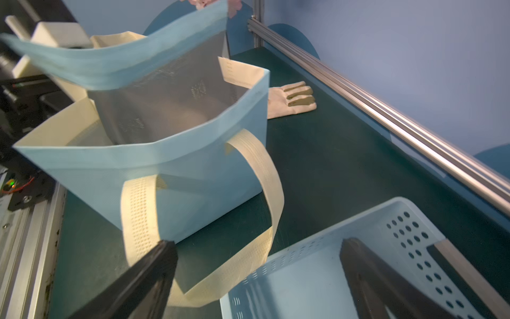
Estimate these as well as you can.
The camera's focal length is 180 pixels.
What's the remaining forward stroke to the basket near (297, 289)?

0.097 m or so.

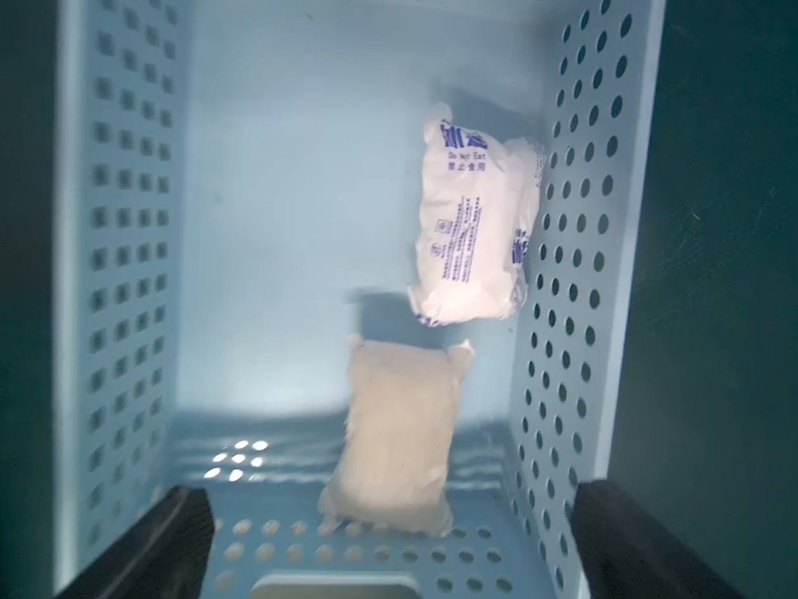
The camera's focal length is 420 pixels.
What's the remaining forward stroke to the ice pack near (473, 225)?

0.134 m or so.

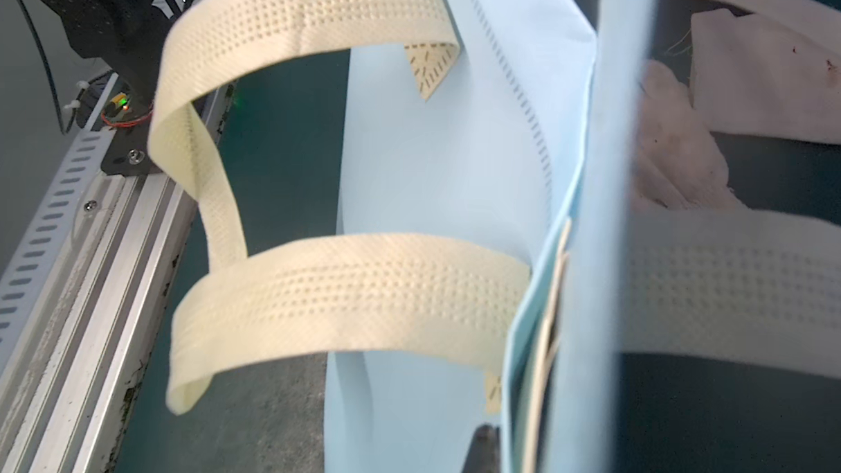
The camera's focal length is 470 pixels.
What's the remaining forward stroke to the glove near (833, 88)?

0.311 m or so.

